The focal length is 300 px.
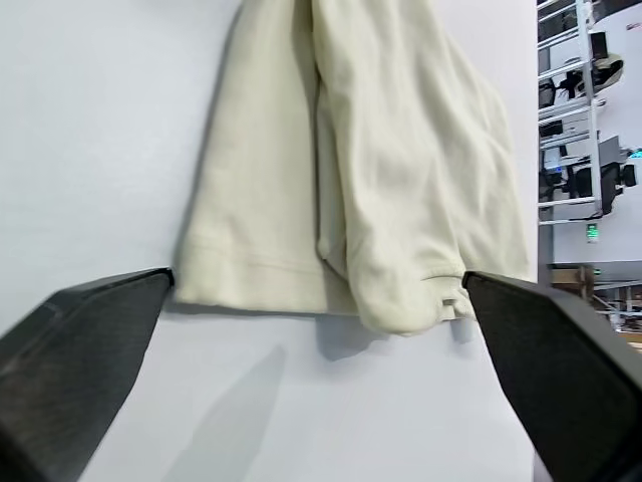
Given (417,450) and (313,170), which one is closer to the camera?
(313,170)

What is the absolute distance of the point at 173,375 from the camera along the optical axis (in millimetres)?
105

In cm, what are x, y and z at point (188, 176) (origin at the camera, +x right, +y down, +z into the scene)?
(-4.9, -3.1, 11.3)

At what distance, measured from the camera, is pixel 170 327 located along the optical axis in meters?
0.10

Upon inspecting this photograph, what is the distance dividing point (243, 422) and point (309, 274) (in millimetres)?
67

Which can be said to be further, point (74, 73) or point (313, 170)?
point (313, 170)

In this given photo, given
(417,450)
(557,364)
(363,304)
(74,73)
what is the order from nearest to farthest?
(557,364)
(74,73)
(363,304)
(417,450)

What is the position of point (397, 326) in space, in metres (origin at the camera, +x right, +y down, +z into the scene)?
(0.039, 0.034, 0.154)

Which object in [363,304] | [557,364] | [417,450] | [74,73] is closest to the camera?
[557,364]

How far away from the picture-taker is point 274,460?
131 millimetres

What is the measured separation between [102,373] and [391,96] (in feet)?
0.66

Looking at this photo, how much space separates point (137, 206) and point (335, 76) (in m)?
0.11

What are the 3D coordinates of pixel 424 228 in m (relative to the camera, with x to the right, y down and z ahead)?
(0.070, -0.021, 0.205)

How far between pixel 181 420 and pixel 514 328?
109mm

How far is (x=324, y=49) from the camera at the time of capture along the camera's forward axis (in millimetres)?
147

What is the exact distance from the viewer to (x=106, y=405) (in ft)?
0.23

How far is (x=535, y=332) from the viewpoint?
6.8 centimetres

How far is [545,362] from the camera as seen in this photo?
0.214ft

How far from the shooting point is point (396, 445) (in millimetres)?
192

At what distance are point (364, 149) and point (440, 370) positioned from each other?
0.18m

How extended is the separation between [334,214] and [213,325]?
0.08 meters

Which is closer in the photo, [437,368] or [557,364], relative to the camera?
[557,364]

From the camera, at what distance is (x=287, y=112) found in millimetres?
143
